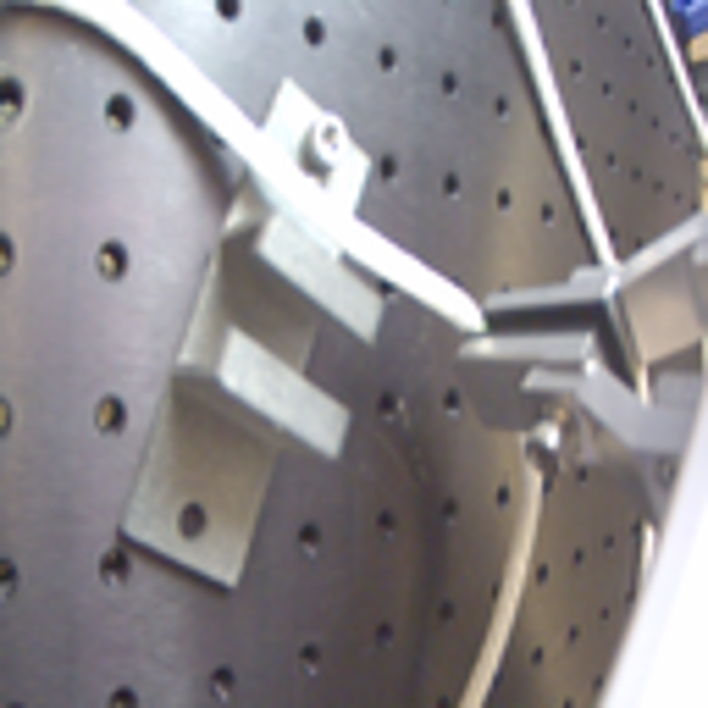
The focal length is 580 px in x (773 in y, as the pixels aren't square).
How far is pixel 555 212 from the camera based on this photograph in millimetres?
203

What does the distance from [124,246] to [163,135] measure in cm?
2.0

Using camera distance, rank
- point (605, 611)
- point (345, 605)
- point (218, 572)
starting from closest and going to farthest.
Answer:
point (218, 572), point (345, 605), point (605, 611)

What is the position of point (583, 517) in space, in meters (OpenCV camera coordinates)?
(0.090, 0.048, 0.218)

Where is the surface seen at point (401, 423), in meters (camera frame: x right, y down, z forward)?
(0.012, 0.013, 0.161)

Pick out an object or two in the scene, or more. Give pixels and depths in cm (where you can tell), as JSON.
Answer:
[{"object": "fixture", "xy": [257, 362], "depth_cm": 10.5}, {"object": "cable", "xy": [334, 229]}]

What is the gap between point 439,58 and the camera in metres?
0.169

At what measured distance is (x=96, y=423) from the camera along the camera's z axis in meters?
0.115

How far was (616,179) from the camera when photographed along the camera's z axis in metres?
0.232

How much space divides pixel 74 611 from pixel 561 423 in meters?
0.103

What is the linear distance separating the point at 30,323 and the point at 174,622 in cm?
5.9

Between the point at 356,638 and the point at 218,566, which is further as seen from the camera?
the point at 356,638

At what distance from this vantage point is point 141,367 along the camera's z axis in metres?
0.118

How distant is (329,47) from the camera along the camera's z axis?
14.5 cm

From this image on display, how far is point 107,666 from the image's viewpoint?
0.113 m

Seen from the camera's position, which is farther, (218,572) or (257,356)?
(218,572)

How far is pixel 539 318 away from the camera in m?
0.126
